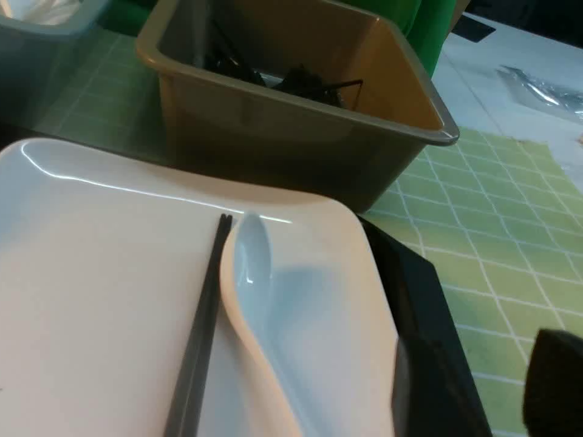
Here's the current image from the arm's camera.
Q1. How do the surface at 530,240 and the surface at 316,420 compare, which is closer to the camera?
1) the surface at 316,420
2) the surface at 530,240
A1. 1

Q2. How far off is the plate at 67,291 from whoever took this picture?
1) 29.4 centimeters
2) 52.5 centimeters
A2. 1

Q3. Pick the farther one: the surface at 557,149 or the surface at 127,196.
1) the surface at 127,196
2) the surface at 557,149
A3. 2

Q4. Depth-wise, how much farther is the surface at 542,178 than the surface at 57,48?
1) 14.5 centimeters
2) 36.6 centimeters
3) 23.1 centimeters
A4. 3

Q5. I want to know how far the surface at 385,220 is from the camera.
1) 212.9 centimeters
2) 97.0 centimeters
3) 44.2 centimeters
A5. 3

